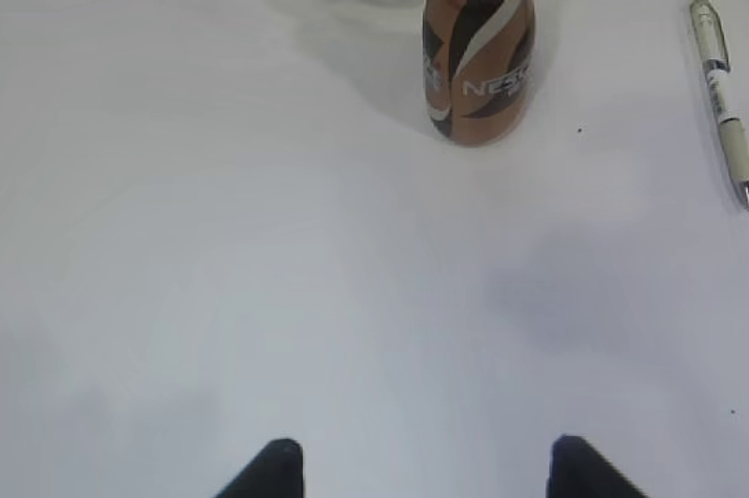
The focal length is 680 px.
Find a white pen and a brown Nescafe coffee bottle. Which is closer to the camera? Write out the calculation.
White pen: pixel (707, 21), depth ≈ 41.3 cm
Brown Nescafe coffee bottle: pixel (477, 40), depth ≈ 31.5 cm
Depths: 31.5 < 41.3
Closer to the camera: brown Nescafe coffee bottle
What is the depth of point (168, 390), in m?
0.377
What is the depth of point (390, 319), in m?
0.380
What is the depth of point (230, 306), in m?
0.387
